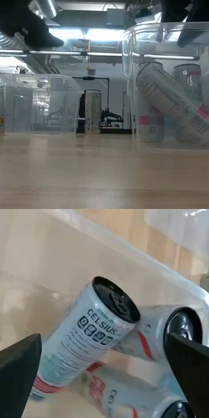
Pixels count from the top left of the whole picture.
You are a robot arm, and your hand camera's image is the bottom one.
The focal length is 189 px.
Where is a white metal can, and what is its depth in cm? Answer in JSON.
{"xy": [76, 345], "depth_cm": 17.2}
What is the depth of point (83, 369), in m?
0.194
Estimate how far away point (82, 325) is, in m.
0.164
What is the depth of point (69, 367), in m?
0.186
